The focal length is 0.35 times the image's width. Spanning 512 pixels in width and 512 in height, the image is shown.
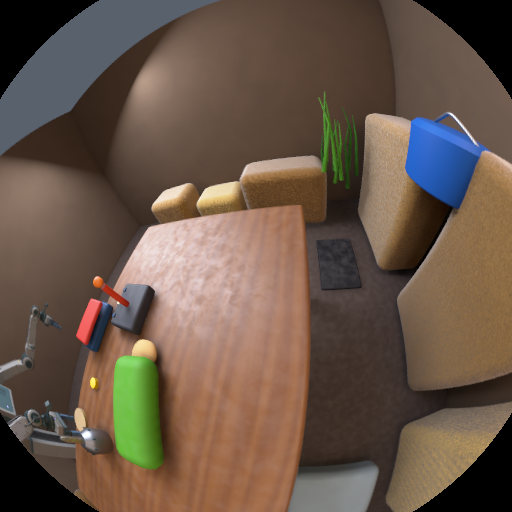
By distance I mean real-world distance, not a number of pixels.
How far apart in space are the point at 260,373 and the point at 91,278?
257.4cm

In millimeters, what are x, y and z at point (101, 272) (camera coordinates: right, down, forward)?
(-2148, 229, 1865)

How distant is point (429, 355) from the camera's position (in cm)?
50.7

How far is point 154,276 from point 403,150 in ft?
4.342

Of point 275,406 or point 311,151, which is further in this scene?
point 311,151

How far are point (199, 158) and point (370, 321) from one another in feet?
7.043

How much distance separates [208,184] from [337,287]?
1723 millimetres

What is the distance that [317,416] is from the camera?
72.3 centimetres

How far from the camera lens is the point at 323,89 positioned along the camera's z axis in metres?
0.992

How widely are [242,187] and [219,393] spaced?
1.457m

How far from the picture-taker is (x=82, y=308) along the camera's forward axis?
148.6 centimetres

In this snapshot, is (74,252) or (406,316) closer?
(406,316)

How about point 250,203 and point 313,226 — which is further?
point 313,226

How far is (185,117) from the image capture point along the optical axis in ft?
4.297

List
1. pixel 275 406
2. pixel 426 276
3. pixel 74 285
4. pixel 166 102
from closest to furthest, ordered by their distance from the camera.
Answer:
1. pixel 275 406
2. pixel 426 276
3. pixel 166 102
4. pixel 74 285

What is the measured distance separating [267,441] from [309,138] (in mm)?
1953

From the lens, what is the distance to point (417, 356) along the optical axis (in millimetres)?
610

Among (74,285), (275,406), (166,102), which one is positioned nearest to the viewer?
(275,406)

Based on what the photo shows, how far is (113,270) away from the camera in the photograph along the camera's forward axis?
2.076m

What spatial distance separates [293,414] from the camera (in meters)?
0.276

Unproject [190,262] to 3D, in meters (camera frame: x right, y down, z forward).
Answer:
(-0.241, 0.024, 0.636)

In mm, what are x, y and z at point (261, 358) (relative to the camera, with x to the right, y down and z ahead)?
(13, 241, 378)

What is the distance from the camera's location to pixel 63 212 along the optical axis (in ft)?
4.112
